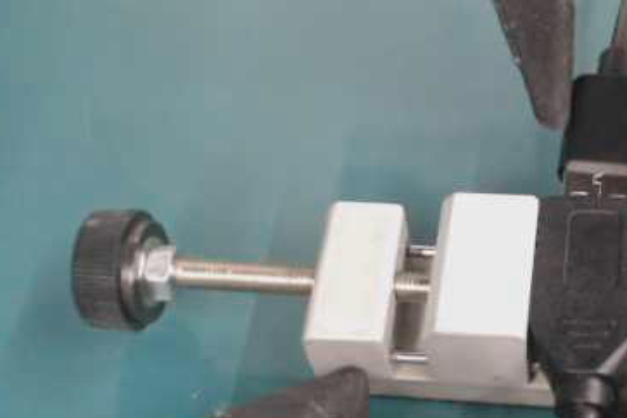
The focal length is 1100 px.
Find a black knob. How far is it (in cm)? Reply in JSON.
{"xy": [113, 237], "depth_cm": 14.3}
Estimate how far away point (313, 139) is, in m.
0.18
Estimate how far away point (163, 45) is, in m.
0.19
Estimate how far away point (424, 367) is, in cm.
16.0
